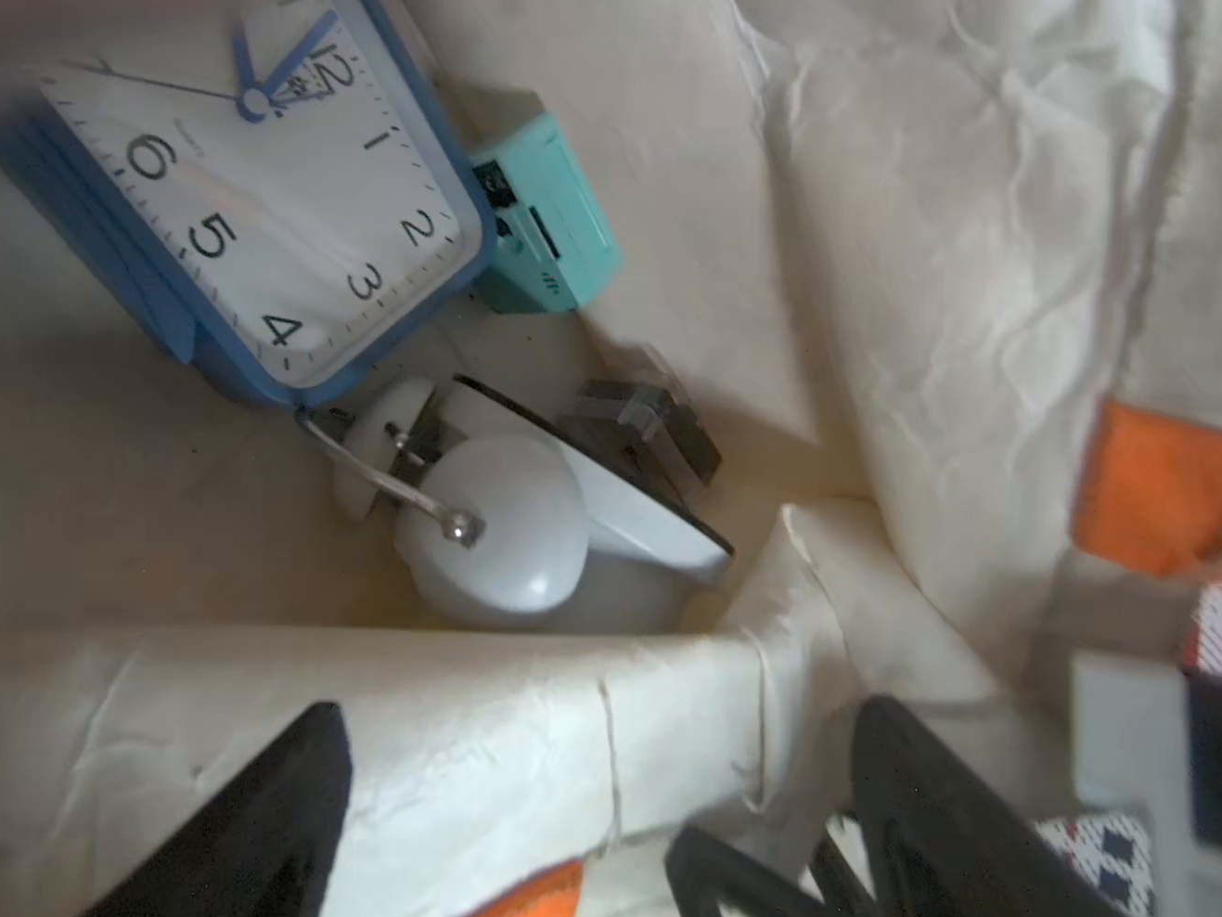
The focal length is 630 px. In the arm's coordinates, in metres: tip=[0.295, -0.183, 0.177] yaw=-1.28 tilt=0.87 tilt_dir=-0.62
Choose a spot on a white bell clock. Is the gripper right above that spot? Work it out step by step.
White bell clock: at (508, 542)
Where the gripper would land: (420, 629)
Offset right in the picture ≈ 0.023 m
Offset up in the picture ≈ 0.014 m
Picture right, in the arm's axes = (cos(yaw), sin(yaw)) = (cos(-1.28), sin(-1.28)) = (0.287, -0.958)
Picture up, in the arm's axes = (-sin(yaw), cos(yaw)) = (0.958, 0.287)
Move = offset right · picture right + offset up · picture up = 0.023 · (0.287, -0.958) + 0.014 · (0.958, 0.287) = (0.020, -0.018) m
Target = tip + move = (0.295, -0.183) + (0.020, -0.018) = (0.315, -0.201) m
Length of the move = √(0.020² + (-0.018)²) = 0.027 m
Lined up (within 0.02 m)? 0.027 ≥ 0.02, so no
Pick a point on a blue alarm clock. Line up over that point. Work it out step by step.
Blue alarm clock: at (276, 215)
Where the gripper would land: (420, 629)
Offset right in the picture ≈ -0.010 m
Offset up in the picture ≈ 0.098 m
Picture right, in the arm's axes = (cos(yaw), sin(yaw)) = (cos(-1.28), sin(-1.28)) = (0.287, -0.958)
Picture up, in the arm's axes = (-sin(yaw), cos(yaw)) = (0.958, 0.287)
Move = offset right · picture right + offset up · picture up = -0.010 · (0.287, -0.958) + 0.098 · (0.958, 0.287) = (0.091, 0.038) m
Target = tip + move = (0.295, -0.183) + (0.091, 0.038) = (0.386, -0.145) m
Length of the move = √(0.091² + 0.038²) = 0.099 m
Already lined up (within 0.02 m)? 0.099 ≥ 0.02, so no
